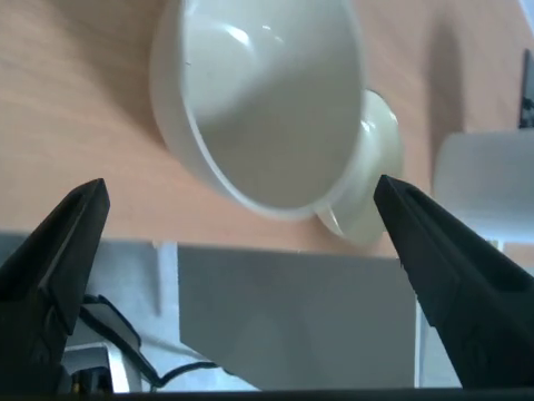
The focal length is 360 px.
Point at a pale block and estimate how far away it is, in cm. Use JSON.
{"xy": [502, 167], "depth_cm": 43.0}
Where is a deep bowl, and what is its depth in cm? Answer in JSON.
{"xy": [274, 100], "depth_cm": 23.9}
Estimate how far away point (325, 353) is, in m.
0.65
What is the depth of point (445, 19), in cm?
52.1
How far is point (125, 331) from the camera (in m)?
0.79
